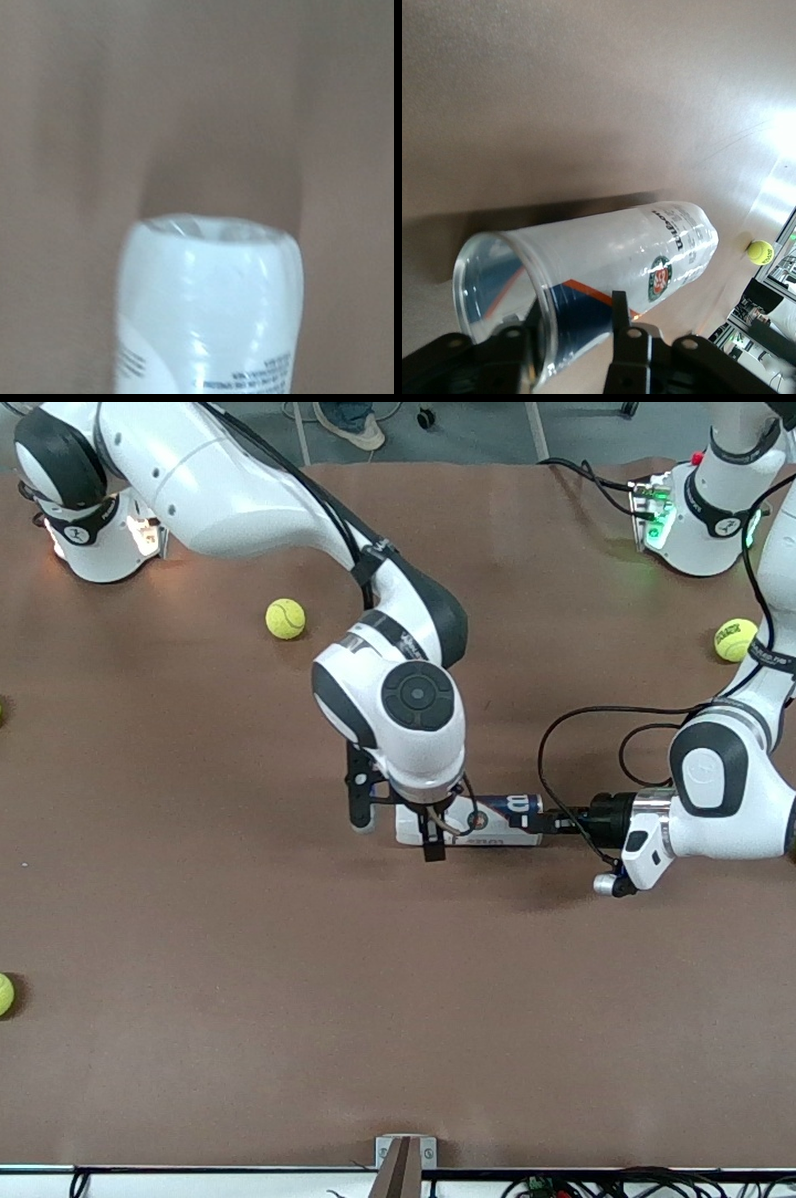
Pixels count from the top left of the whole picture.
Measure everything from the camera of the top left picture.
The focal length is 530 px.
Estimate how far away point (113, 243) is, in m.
0.257
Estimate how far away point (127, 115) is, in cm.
24.7
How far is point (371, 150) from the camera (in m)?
0.248
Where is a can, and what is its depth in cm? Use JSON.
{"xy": [210, 342], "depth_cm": 19.3}
